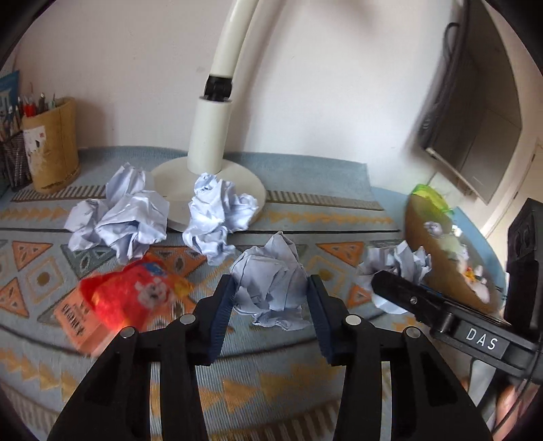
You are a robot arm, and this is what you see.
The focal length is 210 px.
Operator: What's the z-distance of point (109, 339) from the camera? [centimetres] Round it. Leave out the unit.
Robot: 10
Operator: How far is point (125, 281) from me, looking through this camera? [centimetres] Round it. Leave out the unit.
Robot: 11
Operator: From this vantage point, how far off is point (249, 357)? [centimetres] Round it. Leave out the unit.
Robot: 13
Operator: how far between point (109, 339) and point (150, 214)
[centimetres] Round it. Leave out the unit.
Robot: 10
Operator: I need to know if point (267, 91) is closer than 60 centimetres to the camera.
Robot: Yes.
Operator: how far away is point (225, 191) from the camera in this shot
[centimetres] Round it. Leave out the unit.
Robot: 17
